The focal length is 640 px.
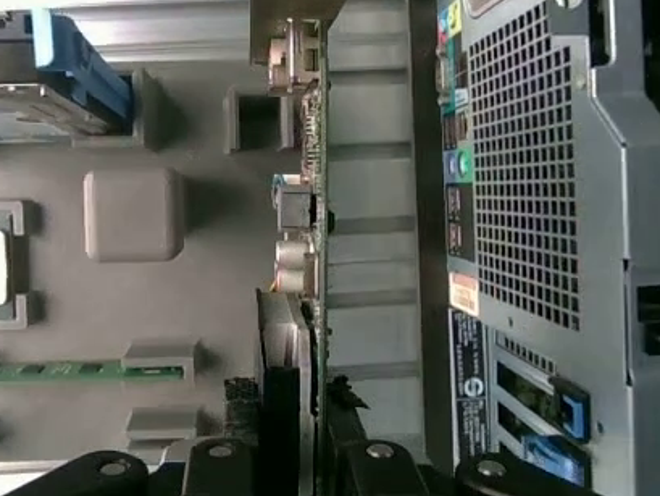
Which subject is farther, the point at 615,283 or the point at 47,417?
the point at 47,417

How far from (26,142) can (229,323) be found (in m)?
0.141

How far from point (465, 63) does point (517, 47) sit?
48mm

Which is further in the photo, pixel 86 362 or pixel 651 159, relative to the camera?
pixel 86 362

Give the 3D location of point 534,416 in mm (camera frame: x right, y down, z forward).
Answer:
(85, 70, 280)

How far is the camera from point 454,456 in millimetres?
348

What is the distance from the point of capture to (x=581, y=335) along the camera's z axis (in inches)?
8.34

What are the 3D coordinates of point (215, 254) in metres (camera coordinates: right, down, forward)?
(-0.061, 0.003, 0.331)

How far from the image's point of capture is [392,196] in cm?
34.6

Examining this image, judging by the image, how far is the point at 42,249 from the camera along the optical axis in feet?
1.036

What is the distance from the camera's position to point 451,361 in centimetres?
34.2

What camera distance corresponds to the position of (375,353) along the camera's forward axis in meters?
0.351

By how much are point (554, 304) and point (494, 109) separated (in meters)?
0.086

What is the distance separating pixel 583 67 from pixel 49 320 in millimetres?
271

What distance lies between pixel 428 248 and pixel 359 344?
0.065 m

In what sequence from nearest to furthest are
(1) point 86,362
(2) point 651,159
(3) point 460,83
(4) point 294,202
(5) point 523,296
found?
1. (4) point 294,202
2. (2) point 651,159
3. (5) point 523,296
4. (3) point 460,83
5. (1) point 86,362

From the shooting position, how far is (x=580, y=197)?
20.7 cm

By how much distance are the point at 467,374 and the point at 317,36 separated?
24.5 centimetres

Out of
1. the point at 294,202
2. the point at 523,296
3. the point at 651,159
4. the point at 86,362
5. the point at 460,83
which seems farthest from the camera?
the point at 86,362

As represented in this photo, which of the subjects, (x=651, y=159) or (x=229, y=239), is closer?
(x=651, y=159)

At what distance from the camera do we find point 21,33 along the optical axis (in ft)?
0.556

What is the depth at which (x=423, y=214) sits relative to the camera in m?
0.333

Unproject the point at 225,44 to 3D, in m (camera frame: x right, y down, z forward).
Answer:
(-0.056, -0.108, 0.329)
